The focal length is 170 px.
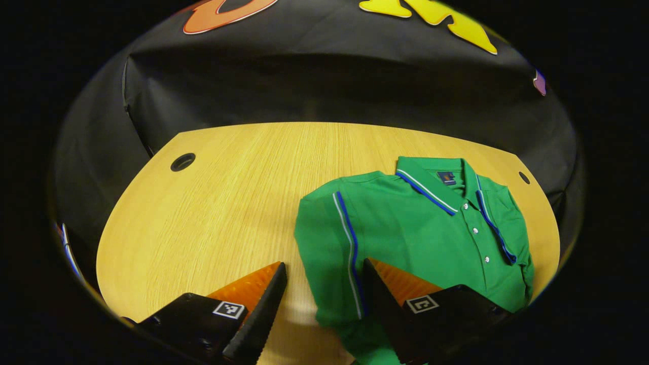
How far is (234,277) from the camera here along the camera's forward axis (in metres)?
0.12

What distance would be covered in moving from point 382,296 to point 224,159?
0.28 m

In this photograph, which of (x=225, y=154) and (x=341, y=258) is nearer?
(x=341, y=258)

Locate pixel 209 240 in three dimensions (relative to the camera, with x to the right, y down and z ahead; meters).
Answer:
(-0.135, 0.075, 0.146)

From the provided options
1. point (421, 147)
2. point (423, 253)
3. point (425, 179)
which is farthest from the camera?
point (421, 147)

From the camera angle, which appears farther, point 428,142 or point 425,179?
point 428,142

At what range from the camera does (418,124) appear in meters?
0.29

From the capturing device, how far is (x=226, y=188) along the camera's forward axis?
0.19 m

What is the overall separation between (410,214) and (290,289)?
160mm

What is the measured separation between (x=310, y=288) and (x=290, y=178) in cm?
14.9

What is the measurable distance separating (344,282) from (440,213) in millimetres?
148

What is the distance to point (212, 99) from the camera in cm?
24.8

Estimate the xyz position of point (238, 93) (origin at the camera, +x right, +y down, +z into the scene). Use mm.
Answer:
(-175, -213, 247)

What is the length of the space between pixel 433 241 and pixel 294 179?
0.19m

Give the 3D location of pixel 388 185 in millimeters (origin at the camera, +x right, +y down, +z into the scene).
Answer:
(82, 1, 193)

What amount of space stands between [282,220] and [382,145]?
20.2cm

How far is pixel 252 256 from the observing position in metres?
0.14

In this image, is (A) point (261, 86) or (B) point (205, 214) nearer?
(B) point (205, 214)

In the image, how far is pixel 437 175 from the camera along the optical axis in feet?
0.68

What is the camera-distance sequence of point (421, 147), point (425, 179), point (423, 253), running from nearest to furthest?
point (423, 253) → point (425, 179) → point (421, 147)

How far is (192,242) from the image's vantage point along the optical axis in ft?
0.46

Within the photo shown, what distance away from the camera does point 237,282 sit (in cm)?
9.1

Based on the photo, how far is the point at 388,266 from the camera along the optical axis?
11.4 cm
